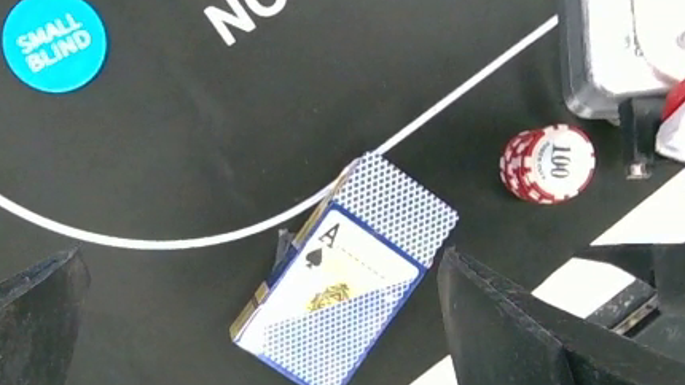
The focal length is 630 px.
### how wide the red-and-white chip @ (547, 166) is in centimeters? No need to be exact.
Approximately 5 cm.

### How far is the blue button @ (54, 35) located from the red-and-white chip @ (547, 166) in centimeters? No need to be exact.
Approximately 26 cm.

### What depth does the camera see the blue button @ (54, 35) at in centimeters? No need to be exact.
Approximately 31 cm.

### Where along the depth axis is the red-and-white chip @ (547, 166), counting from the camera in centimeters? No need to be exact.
Approximately 33 cm.

